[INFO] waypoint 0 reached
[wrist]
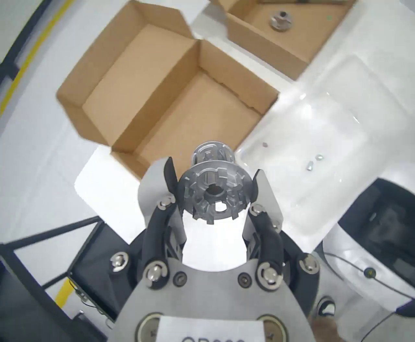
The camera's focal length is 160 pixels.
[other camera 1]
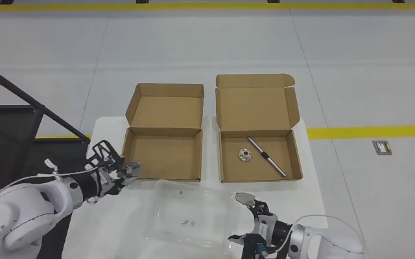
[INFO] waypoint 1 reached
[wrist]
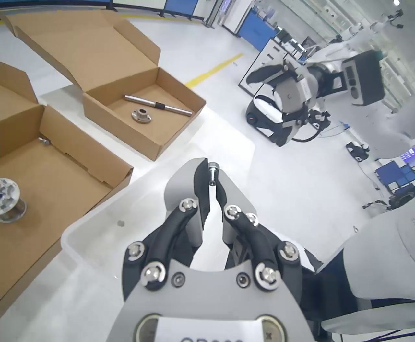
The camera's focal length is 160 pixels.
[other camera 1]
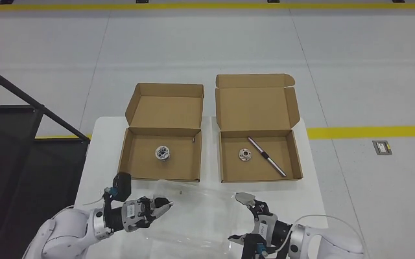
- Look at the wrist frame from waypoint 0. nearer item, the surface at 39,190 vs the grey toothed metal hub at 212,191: the grey toothed metal hub at 212,191
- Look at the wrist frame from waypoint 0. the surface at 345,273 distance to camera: 56.6 centimeters
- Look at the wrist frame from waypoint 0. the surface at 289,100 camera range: 36.4 centimeters
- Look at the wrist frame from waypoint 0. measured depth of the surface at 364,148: 34.0 centimeters
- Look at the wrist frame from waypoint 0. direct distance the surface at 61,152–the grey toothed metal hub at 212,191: 138.6 centimeters
